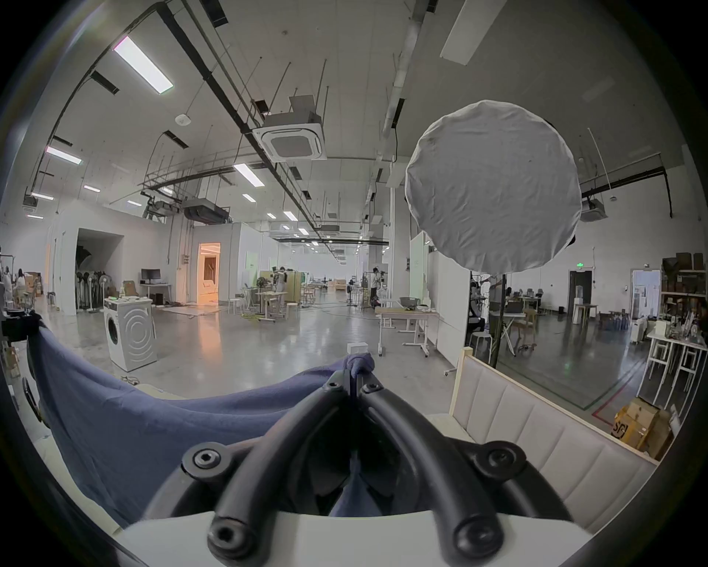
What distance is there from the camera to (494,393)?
2.109 ft

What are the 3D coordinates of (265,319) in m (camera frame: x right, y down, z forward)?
(-2.278, 0.909, 4.996)

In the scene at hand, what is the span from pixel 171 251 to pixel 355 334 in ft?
23.09

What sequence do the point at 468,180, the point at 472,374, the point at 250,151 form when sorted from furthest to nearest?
the point at 250,151, the point at 472,374, the point at 468,180

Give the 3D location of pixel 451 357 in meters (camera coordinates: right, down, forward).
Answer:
(1.383, 1.051, 2.637)

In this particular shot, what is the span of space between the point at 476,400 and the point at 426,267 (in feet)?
10.66

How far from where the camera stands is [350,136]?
16.407ft

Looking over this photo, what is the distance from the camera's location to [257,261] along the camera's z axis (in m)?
7.46

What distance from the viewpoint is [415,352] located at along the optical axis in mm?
3325

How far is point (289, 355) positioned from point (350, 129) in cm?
561.8

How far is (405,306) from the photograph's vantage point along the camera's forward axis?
3.69m

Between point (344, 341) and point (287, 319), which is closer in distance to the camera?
point (344, 341)

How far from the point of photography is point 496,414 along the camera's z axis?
1.949 feet

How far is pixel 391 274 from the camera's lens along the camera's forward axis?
19.516 feet

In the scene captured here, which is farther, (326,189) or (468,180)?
(326,189)

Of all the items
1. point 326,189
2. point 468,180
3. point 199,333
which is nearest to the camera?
point 468,180

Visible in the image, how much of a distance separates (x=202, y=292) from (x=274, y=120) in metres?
6.68

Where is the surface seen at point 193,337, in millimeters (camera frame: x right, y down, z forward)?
(-3137, 1052, 3202)

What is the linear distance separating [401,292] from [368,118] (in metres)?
4.82

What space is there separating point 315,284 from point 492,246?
674.1 centimetres

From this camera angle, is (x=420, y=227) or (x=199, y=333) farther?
(x=199, y=333)

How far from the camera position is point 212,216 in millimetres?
5916

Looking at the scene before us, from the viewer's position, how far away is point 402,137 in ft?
15.87
